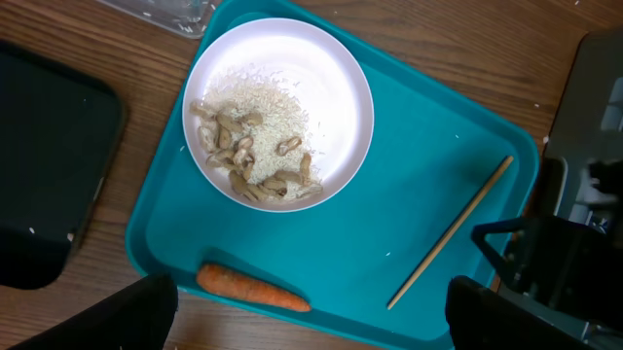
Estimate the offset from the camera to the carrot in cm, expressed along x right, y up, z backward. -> (-8.9, -10.3, -30.9)
